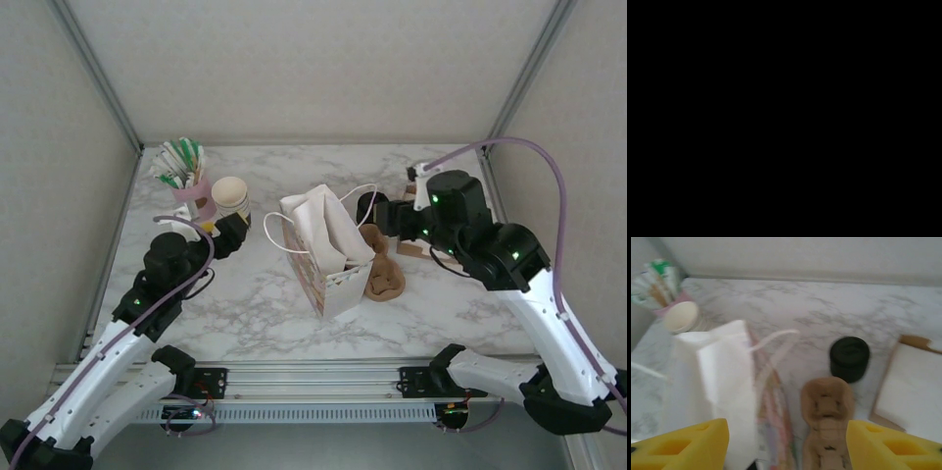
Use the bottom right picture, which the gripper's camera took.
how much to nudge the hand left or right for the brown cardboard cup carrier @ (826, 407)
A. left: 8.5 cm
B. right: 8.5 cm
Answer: B.
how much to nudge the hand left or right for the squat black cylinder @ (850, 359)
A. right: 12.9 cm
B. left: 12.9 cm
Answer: A.
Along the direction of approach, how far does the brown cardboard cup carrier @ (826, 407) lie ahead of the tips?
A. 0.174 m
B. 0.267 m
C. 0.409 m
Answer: B.
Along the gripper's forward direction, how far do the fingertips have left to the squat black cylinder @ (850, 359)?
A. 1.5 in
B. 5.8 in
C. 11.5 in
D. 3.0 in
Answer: C.
